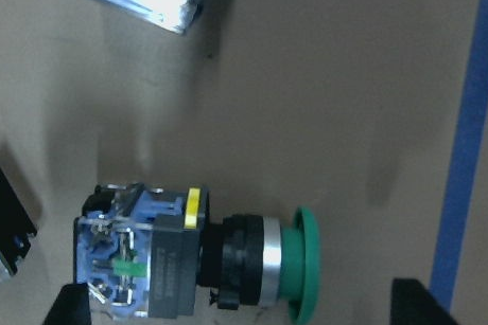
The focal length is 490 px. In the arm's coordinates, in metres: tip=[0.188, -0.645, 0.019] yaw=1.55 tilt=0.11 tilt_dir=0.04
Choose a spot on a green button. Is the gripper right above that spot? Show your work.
Green button: at (195, 257)
Where the gripper would land: (236, 292)
Gap right in the image ≈ -0.013 m
Gap up in the image ≈ 0.013 m
Image right, in the arm's axes = (cos(yaw), sin(yaw)) = (cos(1.55), sin(1.55)) = (0.021, 1.000)
Image up, in the arm's axes = (-sin(yaw), cos(yaw)) = (-1.000, 0.021)
Move = gap right × image right + gap up × image up = -0.013 × (0.021, 1.000) + 0.013 × (-1.000, 0.021) = (-0.013, -0.013) m
Target = tip + move = (0.188, -0.645) + (-0.013, -0.013) = (0.175, -0.658) m
Length of the move = √((-0.013)² + (-0.013)²) = 0.018 m
Lined up (within 0.02 m)? 0.018 < 0.02, so yes
